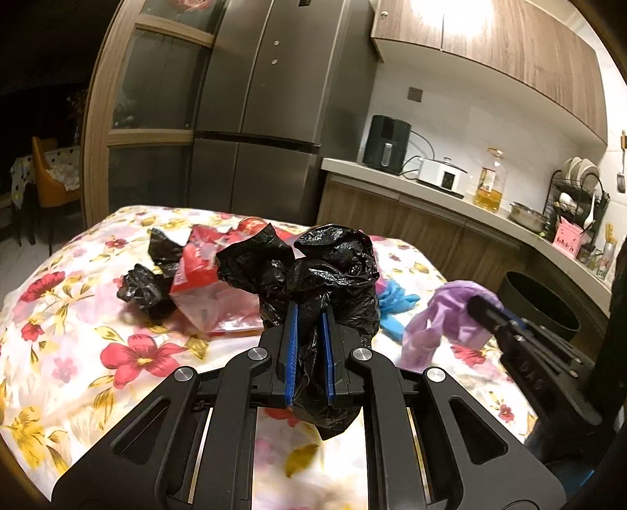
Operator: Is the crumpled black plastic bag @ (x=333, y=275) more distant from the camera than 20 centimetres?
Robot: No.
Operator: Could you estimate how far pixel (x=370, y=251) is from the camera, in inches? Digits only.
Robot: 5.4
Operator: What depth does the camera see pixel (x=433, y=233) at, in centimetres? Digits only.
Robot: 87.7
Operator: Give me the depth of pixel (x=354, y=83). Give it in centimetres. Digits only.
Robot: 94.5
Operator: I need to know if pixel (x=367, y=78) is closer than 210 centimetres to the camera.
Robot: Yes.
